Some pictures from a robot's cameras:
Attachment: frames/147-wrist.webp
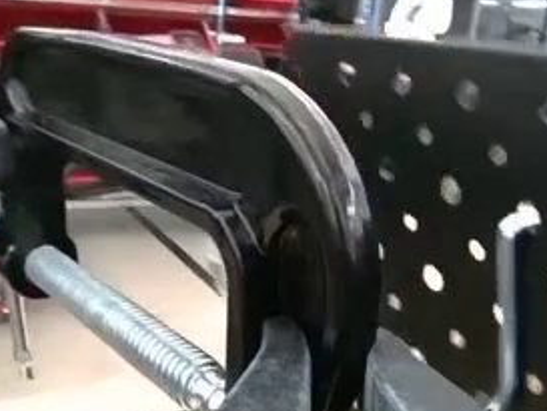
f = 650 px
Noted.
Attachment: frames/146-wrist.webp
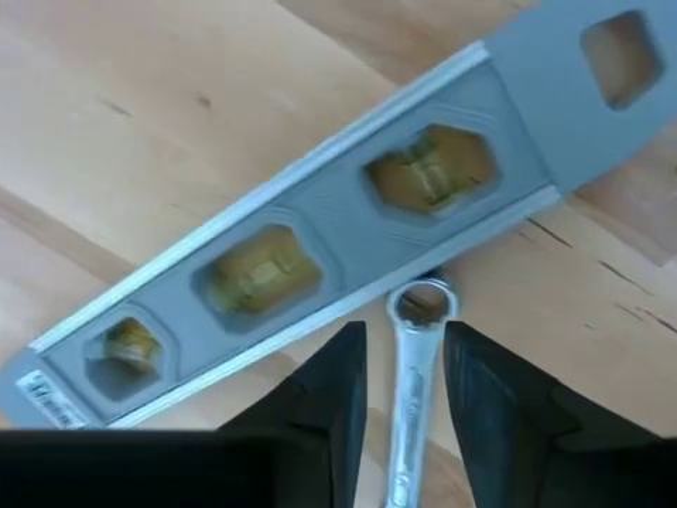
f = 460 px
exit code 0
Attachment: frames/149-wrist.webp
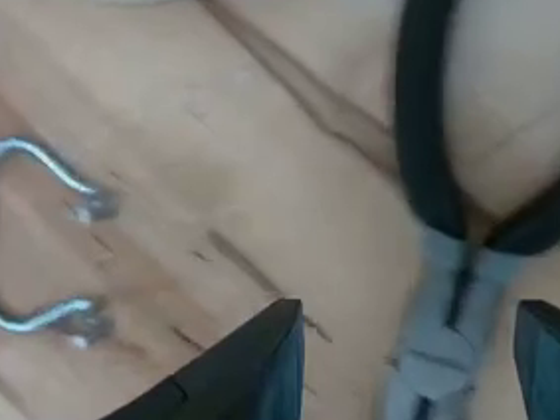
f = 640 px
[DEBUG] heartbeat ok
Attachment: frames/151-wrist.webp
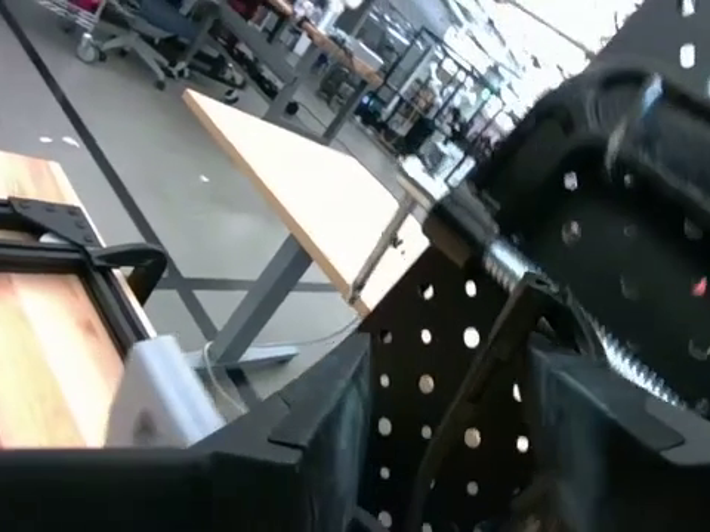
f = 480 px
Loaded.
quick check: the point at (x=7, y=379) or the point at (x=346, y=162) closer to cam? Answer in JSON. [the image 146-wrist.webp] {"value": "point at (x=346, y=162)"}
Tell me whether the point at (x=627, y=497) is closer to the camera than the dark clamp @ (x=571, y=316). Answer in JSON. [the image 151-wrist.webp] {"value": true}
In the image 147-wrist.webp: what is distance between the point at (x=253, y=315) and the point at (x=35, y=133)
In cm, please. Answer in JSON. {"value_cm": 11.2}
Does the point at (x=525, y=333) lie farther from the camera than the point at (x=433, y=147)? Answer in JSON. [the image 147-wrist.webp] {"value": false}
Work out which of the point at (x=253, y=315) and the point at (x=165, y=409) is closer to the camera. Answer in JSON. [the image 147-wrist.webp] {"value": "point at (x=253, y=315)"}
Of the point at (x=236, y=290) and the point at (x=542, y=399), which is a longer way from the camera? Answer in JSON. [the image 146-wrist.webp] {"value": "point at (x=236, y=290)"}
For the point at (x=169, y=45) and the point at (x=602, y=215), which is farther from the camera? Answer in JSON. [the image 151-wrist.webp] {"value": "point at (x=169, y=45)"}
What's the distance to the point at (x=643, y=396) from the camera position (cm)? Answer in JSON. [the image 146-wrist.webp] {"value_cm": 13.1}
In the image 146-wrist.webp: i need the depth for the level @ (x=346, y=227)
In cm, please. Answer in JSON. {"value_cm": 11.2}
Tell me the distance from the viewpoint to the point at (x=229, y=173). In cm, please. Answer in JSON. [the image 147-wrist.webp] {"value_cm": 13.9}
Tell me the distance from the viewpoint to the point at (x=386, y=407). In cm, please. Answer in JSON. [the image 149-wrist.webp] {"value_cm": 13.9}
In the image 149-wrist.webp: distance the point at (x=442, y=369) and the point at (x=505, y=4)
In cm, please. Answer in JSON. {"value_cm": 7.6}
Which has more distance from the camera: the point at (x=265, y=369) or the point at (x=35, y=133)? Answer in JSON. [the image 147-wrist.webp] {"value": "point at (x=35, y=133)"}
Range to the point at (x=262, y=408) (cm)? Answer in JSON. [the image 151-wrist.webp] {"value_cm": 6.9}
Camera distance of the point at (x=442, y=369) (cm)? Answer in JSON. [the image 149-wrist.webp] {"value_cm": 13.0}
